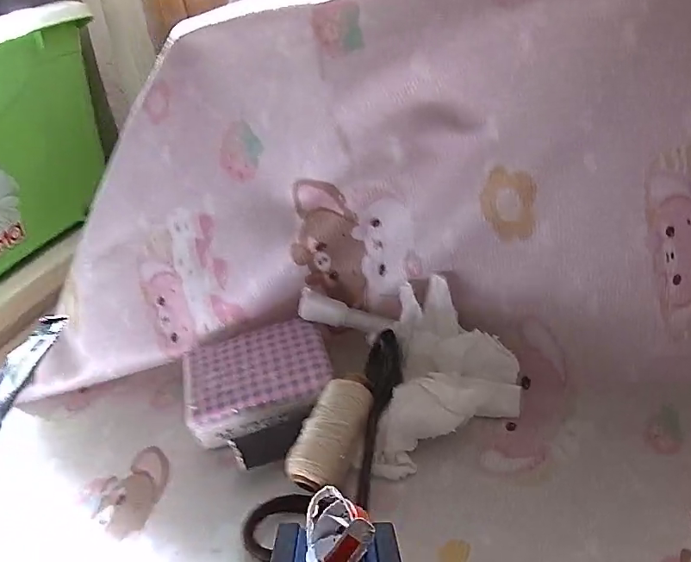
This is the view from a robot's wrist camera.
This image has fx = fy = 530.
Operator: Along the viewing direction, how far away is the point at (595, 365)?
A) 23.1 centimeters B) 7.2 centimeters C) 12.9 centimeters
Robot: A
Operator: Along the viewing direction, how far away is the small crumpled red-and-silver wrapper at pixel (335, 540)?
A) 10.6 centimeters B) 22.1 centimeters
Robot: A
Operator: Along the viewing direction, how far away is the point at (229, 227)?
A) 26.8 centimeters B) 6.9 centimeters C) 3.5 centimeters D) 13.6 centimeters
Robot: A
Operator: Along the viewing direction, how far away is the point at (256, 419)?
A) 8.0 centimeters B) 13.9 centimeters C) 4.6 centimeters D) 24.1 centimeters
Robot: D
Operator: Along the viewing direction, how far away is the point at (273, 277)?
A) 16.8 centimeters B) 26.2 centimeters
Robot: B
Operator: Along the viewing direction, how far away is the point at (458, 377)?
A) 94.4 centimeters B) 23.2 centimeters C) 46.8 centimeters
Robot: B
